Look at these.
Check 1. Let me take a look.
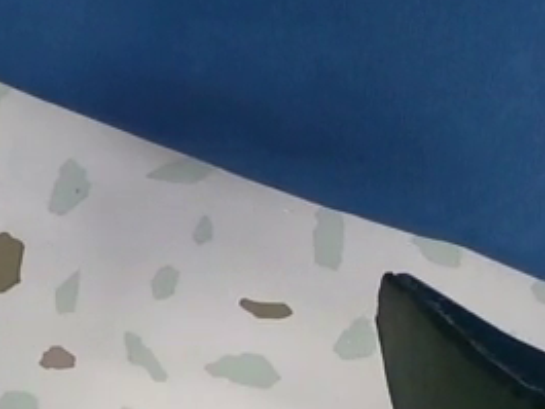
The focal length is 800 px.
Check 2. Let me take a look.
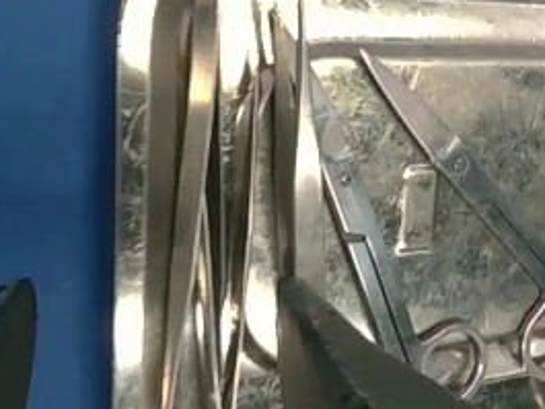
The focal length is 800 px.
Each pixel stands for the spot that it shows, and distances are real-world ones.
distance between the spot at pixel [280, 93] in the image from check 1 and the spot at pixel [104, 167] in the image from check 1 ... 53 millimetres
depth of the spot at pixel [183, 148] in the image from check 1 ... 196 millimetres
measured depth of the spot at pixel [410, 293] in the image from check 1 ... 133 millimetres
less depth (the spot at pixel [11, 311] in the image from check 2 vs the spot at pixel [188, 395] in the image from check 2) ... The spot at pixel [11, 311] in the image from check 2
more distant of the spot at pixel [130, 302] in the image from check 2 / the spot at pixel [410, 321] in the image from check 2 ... The spot at pixel [410, 321] in the image from check 2
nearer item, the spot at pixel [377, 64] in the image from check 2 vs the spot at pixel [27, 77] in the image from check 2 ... The spot at pixel [27, 77] in the image from check 2
